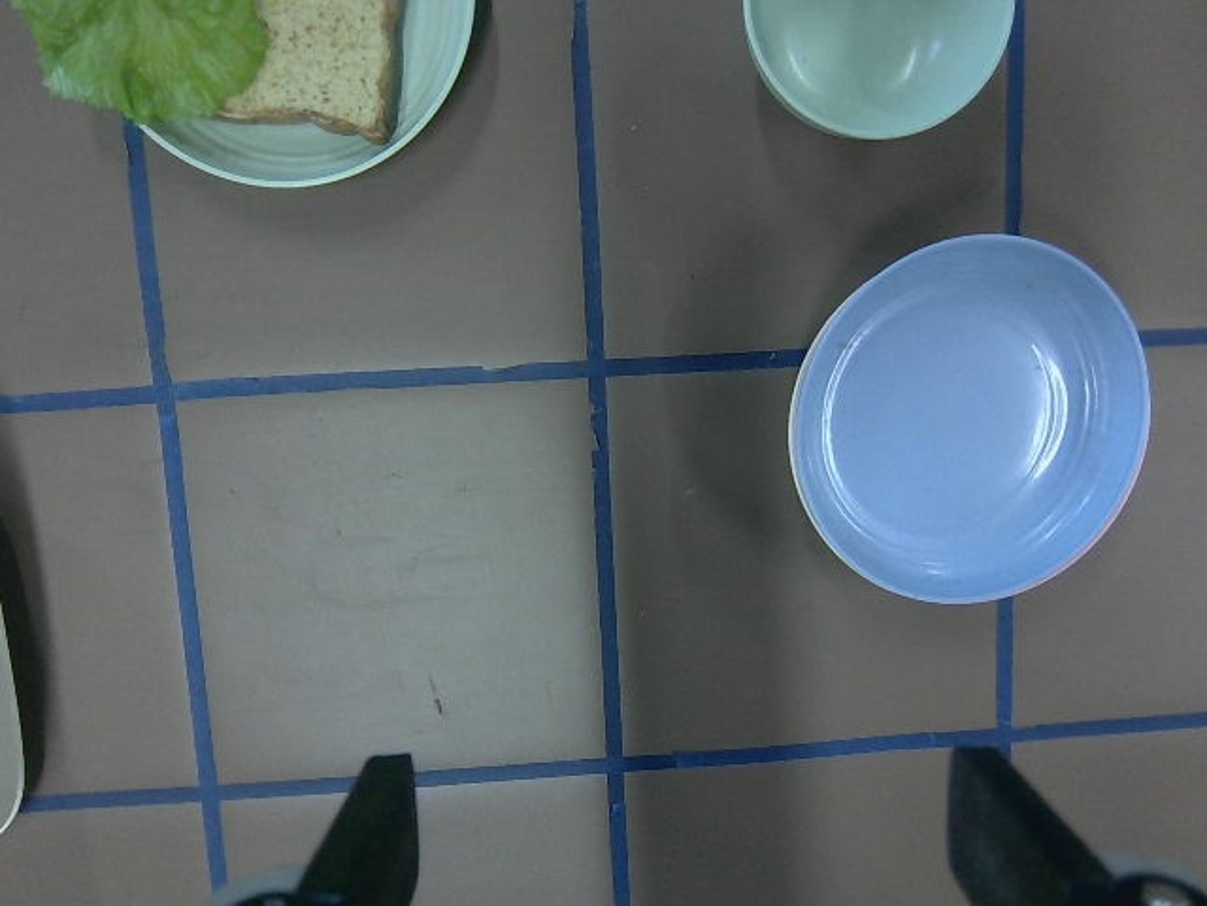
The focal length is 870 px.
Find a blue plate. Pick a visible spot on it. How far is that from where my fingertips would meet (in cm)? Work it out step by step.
Where the fingertips would meet: at (676, 770), depth ≈ 16.0 cm
Blue plate: at (970, 419), depth ≈ 51.2 cm
Ahead = object depth - fingertip depth = 51.2 - 16.0 = 35.2 cm
Right of the fingertips ≈ 19.9 cm
Down from the fingertips ≈ -7.9 cm
Distance = sqrt(ahead^2 + right^2 + down^2) = sqrt(35.2^2 + 19.9^2 + (-7.9)^2) = 41.2 cm
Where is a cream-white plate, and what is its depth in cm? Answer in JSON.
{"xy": [304, 155], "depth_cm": 47.0}
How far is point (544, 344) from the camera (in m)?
0.499
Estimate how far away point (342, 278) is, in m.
0.488
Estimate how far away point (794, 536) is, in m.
0.521
